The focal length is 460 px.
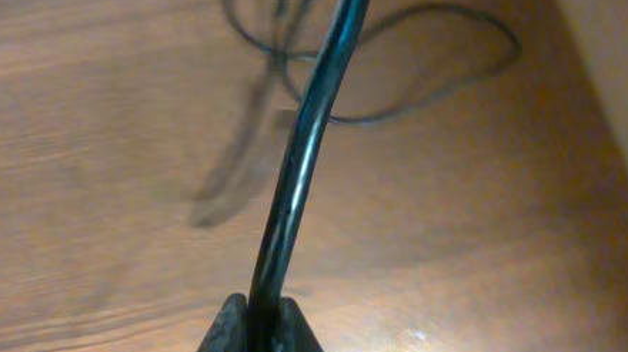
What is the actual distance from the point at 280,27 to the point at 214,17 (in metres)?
0.072

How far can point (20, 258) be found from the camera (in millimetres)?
399

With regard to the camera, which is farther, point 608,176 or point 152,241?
point 608,176

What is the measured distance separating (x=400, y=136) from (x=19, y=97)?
15.29 inches

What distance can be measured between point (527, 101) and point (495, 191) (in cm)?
11.4

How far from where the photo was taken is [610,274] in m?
0.511

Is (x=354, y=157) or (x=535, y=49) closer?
(x=354, y=157)

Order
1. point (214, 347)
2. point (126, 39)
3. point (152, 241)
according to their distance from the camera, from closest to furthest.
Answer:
1. point (214, 347)
2. point (152, 241)
3. point (126, 39)

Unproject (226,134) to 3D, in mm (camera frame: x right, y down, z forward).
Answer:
(-89, -42, 460)

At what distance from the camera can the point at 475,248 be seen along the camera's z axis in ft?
1.601

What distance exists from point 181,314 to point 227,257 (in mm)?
65

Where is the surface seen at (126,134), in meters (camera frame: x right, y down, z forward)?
(-0.185, -0.041, 0.440)

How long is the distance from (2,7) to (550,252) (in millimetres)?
620

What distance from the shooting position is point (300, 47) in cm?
49.5

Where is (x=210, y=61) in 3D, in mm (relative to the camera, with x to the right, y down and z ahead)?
(-109, -120, 472)

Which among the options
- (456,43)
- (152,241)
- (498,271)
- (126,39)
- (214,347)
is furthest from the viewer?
(456,43)

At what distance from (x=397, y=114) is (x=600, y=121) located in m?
0.236

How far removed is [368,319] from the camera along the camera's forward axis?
0.452 metres

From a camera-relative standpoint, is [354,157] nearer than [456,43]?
Yes

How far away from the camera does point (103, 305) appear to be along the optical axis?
40.6 centimetres

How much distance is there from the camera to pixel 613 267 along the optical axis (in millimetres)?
514

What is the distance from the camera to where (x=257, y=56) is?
48.4 centimetres

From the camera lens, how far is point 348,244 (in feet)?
1.518
